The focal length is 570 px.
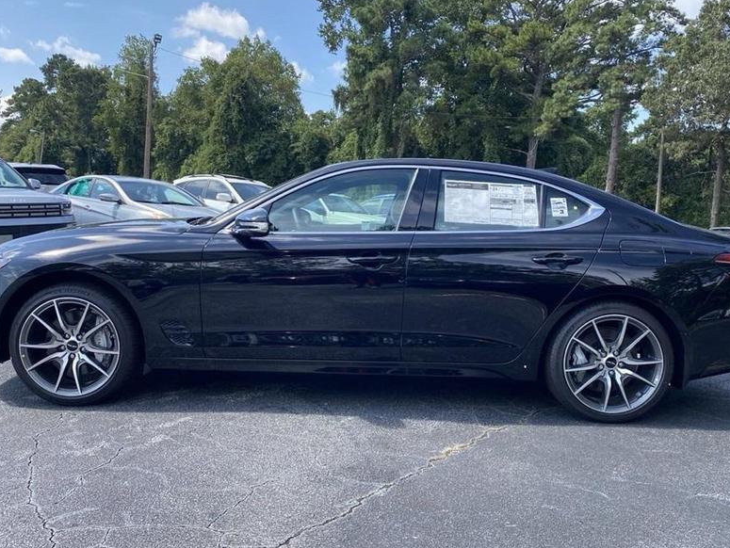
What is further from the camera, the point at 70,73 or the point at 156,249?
the point at 70,73

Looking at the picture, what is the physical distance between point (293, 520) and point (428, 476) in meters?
0.73

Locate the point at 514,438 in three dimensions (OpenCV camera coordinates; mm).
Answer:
(871, 955, 3338)

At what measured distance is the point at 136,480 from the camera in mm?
2768

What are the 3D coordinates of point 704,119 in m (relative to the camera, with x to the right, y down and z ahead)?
(15.91, -7.27, 26.59)

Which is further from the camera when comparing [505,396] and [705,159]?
[705,159]

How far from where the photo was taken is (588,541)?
2.37 m

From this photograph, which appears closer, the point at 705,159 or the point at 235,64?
the point at 705,159

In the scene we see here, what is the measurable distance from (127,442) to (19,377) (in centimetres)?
118

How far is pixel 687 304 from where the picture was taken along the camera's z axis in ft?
11.3

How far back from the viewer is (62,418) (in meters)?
3.49

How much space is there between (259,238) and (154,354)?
100cm

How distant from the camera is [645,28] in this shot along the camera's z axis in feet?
99.6

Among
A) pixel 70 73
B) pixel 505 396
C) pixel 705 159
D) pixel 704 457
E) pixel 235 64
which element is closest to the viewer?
pixel 704 457

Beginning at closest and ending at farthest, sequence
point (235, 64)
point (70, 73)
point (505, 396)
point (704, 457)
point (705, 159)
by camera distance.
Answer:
point (704, 457), point (505, 396), point (705, 159), point (235, 64), point (70, 73)

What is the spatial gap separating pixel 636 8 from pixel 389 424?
1360 inches

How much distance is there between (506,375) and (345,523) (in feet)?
5.08

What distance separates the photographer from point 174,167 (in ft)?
168

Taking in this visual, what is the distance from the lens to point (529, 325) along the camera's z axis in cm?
352

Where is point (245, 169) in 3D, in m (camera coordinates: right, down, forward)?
(-8.78, -7.73, 42.11)

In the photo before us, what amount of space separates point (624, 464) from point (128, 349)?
9.71 ft

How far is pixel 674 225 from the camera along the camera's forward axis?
362cm

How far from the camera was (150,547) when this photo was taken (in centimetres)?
228
